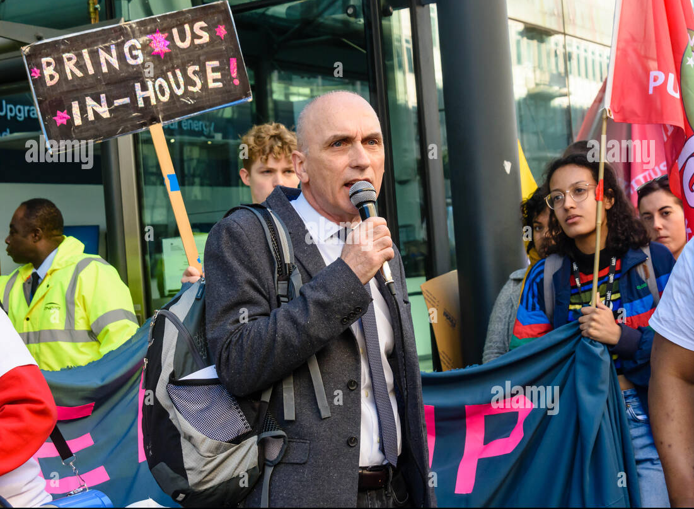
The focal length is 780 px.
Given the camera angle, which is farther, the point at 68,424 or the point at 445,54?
the point at 445,54

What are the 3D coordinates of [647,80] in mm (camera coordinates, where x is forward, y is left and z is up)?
(3921, -1497, 868)

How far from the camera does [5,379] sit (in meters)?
2.21

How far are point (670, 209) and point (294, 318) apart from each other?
3.26 metres

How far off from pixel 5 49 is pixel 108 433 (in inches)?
130

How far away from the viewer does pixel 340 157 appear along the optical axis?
208cm

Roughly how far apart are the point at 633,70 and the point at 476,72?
4.11 ft

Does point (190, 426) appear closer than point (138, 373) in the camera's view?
Yes

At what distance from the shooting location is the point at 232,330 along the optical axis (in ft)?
6.07

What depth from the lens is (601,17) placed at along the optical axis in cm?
943

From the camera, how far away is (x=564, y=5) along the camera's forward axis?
8778 millimetres

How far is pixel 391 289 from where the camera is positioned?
82.3 inches

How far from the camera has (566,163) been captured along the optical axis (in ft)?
12.4

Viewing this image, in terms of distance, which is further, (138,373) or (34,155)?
(34,155)

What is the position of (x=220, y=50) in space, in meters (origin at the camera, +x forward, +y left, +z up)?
(4.05, 0.65, 1.05)

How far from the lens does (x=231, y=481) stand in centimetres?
179

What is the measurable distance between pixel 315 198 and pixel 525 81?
256 inches

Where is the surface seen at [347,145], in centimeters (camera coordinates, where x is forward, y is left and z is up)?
(209, 0, 29)

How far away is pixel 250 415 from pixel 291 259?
0.40m

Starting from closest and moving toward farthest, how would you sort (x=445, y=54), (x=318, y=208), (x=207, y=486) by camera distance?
(x=207, y=486) → (x=318, y=208) → (x=445, y=54)

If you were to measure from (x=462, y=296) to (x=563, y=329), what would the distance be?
1600mm

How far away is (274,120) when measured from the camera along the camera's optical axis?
737 centimetres

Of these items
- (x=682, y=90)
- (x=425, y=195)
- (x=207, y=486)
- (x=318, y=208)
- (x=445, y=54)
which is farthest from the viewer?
(x=425, y=195)
